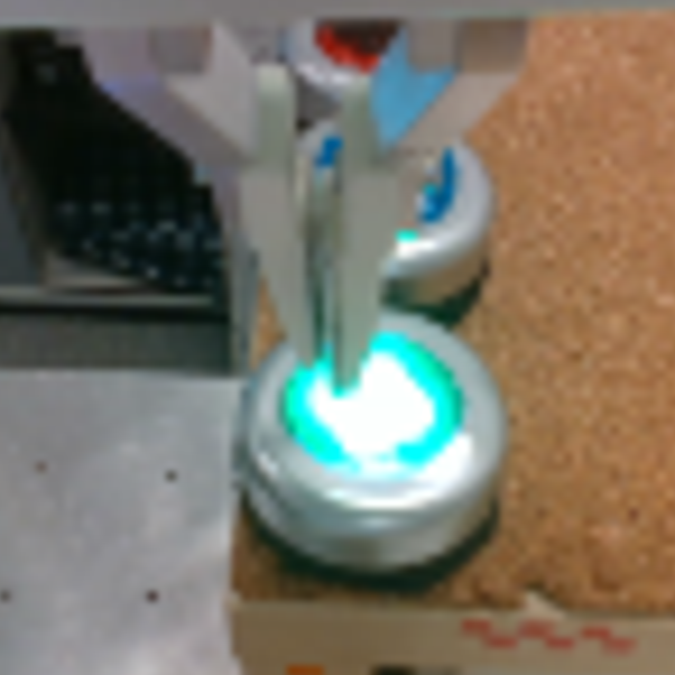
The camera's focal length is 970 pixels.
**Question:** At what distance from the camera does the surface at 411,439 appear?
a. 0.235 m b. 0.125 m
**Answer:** a

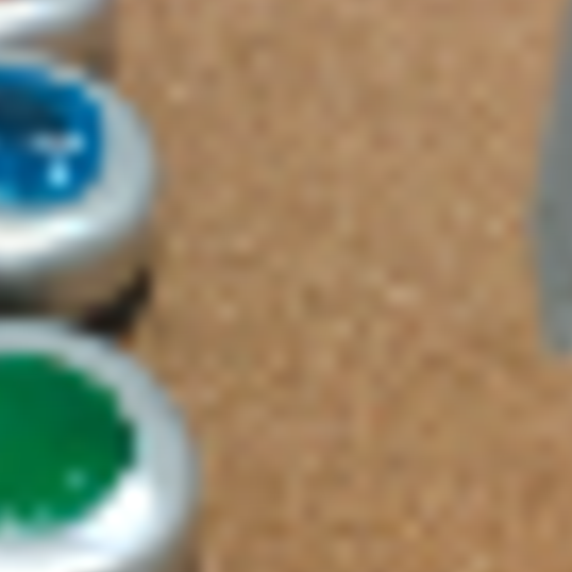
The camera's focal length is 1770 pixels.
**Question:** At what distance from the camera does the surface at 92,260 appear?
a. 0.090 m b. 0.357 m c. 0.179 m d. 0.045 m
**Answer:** b

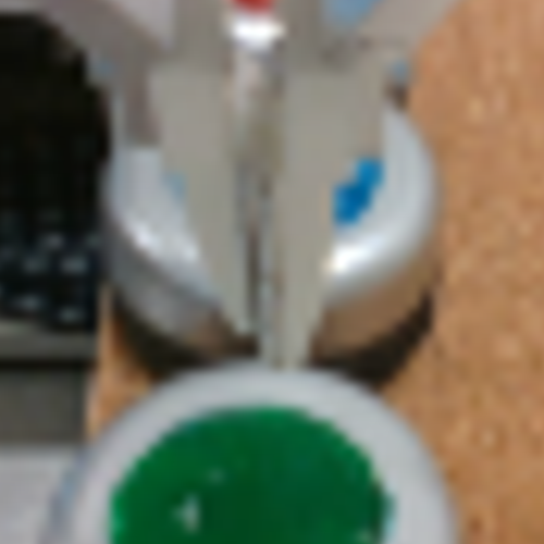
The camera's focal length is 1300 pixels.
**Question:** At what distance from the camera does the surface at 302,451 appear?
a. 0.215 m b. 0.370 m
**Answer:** a

